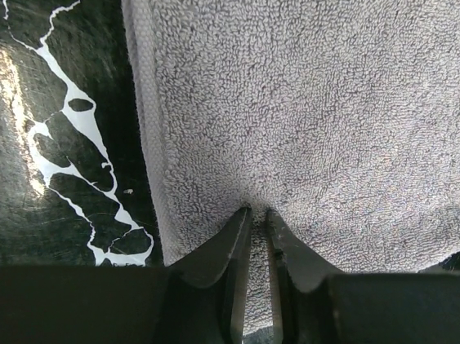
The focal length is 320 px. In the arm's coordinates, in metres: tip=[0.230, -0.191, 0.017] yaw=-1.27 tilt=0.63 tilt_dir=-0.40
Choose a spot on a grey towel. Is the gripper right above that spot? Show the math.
Grey towel: at (350, 106)
Where the gripper would land: (254, 216)
Error right in the picture ≈ 0.048 m
Error up in the picture ≈ 0.049 m
Picture right, in the arm's axes = (cos(yaw), sin(yaw)) = (cos(-1.27), sin(-1.27)) = (0.296, -0.955)
Picture up, in the arm's axes = (-sin(yaw), cos(yaw)) = (0.955, 0.296)
Move = error right * picture right + error up * picture up = 0.048 * (0.296, -0.955) + 0.049 * (0.955, 0.296) = (0.061, -0.031) m
Target = tip + move = (0.230, -0.191) + (0.061, -0.031) = (0.291, -0.222) m
Length of the move = sqrt(0.061^2 + (-0.031)^2) = 0.068 m
Lined up (within 0.02 m)? 0.068 >= 0.02, so no
